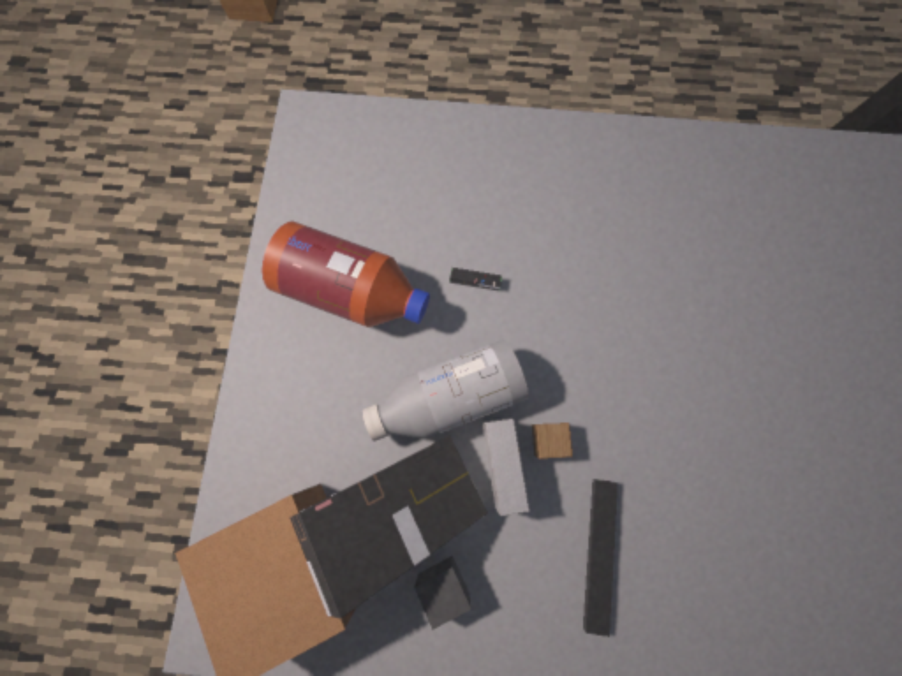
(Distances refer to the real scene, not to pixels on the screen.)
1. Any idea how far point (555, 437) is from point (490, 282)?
6.3 inches
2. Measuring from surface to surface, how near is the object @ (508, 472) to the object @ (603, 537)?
2.5 inches
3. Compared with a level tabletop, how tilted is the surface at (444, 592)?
0°
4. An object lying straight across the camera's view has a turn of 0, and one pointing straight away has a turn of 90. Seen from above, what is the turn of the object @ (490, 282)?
10°
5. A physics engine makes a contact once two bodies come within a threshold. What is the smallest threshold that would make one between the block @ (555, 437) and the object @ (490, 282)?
5.3 inches
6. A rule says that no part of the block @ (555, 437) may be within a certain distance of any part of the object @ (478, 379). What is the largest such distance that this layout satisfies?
0.9 inches
